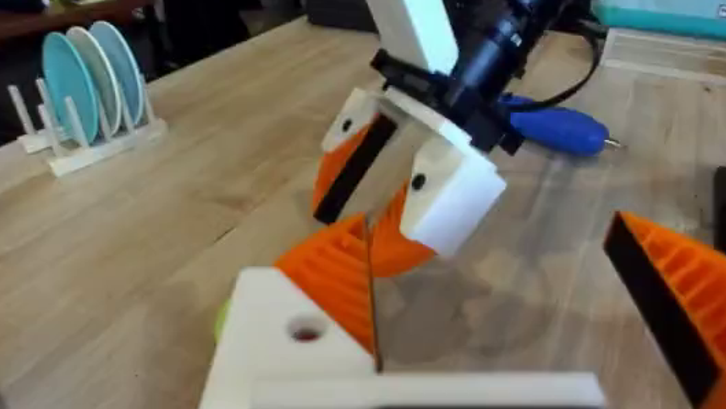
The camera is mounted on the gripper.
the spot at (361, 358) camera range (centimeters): 13.0
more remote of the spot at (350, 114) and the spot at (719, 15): spot at (719, 15)
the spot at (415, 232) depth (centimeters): 25.3
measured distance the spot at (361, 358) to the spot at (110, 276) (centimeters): 33.7
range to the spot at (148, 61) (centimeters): 267.4
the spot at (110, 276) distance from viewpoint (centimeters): 40.1
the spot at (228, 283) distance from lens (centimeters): 39.5
